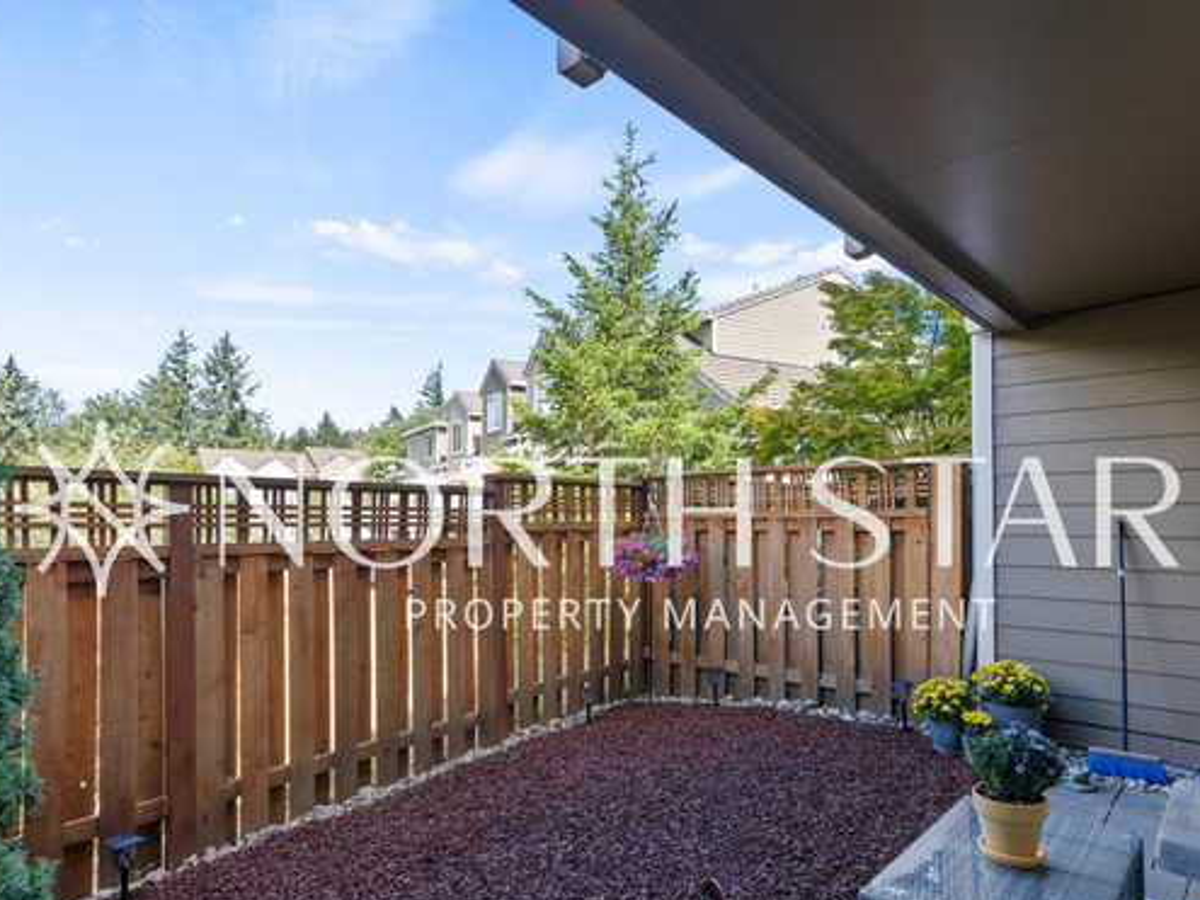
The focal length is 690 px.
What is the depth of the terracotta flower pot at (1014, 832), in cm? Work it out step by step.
Edge pixels: (974, 785), (1042, 862)
True size ≈ 26.8 cm
Size in the image = √((1042 - 974)² + (862 - 785)²) = 103 px
Depth = focal length · true size / size in the image = 690 · 26.8 / 103 = 179.5 cm
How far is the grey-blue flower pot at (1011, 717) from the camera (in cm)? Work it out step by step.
Edge pixels: (979, 709), (1043, 718)
True size ≈ 33.9 cm
Size in the image = √((1043 - 979)² + (718 - 709)²) = 65 px
Depth = focal length · true size / size in the image = 690 · 33.9 / 65 = 359.9 cm
